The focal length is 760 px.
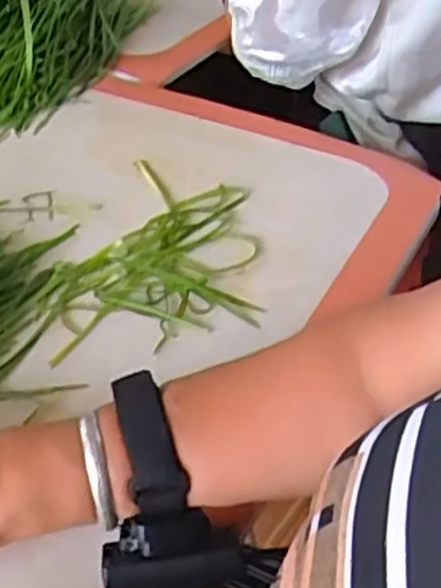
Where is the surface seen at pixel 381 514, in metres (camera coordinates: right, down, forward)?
(0.052, 0.071, 0.250)

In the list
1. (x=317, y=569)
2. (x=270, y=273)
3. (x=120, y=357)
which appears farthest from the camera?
(x=270, y=273)

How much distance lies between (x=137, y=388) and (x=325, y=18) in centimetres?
53.3

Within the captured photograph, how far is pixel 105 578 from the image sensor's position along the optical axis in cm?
36.1

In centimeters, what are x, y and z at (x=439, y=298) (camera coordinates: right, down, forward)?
(9.8, 0.2, 34.9)

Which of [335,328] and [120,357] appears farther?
[120,357]

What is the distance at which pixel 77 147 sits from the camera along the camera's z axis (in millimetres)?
680

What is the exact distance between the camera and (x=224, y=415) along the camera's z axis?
1.176 ft

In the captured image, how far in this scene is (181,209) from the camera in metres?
0.61

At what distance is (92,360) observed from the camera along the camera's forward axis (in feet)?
1.64

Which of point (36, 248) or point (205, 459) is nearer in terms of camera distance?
point (205, 459)

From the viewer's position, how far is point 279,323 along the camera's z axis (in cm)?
52.8

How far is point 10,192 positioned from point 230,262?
0.21m

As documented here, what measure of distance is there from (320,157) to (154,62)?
0.26m

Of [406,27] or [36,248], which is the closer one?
[36,248]

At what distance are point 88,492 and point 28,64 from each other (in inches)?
20.71

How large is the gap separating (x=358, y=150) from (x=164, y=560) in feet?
1.43

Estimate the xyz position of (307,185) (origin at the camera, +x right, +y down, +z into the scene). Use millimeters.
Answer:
(72, -91, 636)

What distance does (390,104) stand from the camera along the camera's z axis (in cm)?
85.2

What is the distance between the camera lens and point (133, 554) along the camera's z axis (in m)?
0.36

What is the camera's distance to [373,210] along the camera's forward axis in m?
0.64

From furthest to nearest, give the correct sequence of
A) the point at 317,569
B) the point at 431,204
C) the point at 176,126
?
the point at 176,126 > the point at 431,204 > the point at 317,569

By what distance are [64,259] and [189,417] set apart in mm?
256
